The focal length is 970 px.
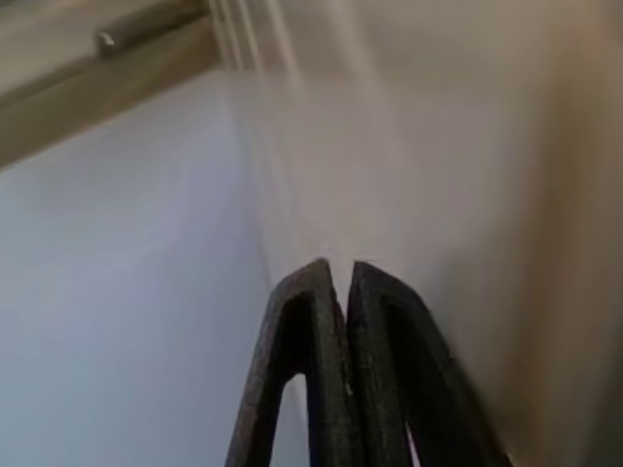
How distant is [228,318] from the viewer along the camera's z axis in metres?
0.81

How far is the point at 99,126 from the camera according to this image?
628 mm

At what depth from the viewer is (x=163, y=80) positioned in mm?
658

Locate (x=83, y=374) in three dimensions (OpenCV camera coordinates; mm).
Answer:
(-178, 108, 740)

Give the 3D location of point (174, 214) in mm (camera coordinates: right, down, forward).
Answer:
(-100, -14, 705)

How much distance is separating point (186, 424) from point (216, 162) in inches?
10.85

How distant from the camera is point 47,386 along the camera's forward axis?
2.369 feet

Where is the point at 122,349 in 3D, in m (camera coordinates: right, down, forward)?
(-0.149, 0.090, 0.752)

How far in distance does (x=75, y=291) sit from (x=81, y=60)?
0.16 m

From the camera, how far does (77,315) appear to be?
70.2 cm

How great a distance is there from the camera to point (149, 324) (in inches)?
29.67

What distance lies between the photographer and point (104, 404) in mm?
774

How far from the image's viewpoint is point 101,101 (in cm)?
64.8

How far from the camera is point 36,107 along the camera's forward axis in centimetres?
64.3
